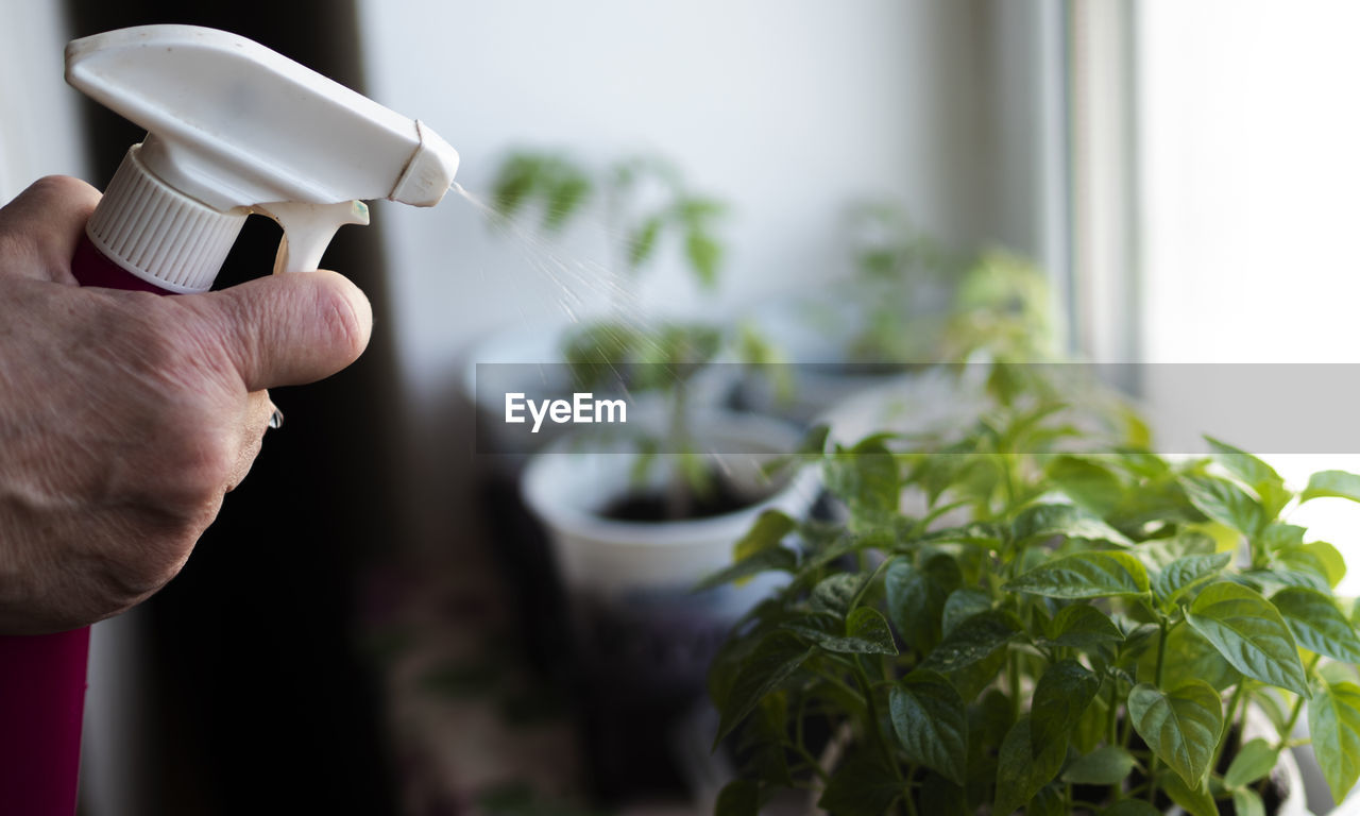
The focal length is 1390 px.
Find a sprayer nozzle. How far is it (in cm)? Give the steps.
Pixel: (427, 170)
Opposite edges: (412, 204), (441, 137)
Span in the image = sqrt((441 - 412)**2 + (204 - 137)**2) = 73 px
Actual span ~ 1.7 cm
Depth = focal length * actual span / span in the image = 1390 * 1.7 / 73 = 32.4 cm
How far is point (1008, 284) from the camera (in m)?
0.664
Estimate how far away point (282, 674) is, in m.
0.755
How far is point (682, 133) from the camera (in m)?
0.788
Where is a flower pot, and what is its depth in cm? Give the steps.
Pixel: (651, 583)
Opposite edges: (608, 796), (695, 418)
Span in the image = sqrt((695 - 608)**2 + (796 - 418)**2) = 388 px
Actual span ~ 15.4 cm
Depth = focal length * actual span / span in the image = 1390 * 15.4 / 388 = 55.2 cm
